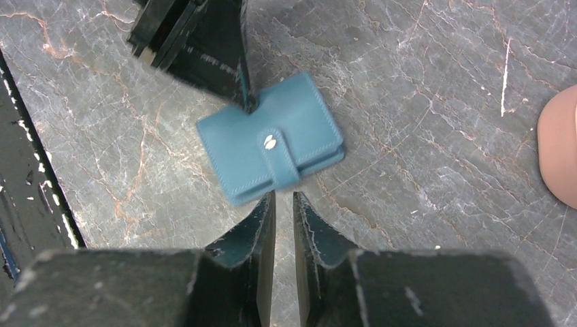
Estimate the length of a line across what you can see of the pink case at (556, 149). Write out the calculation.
True span ≈ 7.8 cm
Edge pixels: (556, 95), (556, 197)
Apparent span = 197 − 95 = 102 px
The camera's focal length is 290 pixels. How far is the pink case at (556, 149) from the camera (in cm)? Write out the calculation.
Distance = focal length × true span / apparent span = 290 × 7.8 / 102 = 22.2 cm
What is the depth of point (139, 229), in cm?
25.7
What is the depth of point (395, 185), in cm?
24.3
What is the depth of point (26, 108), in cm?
27.9
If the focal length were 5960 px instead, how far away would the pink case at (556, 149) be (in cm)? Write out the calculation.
Distance = focal length × true span / apparent span = 5960 × 7.8 / 102 = 455.8 cm
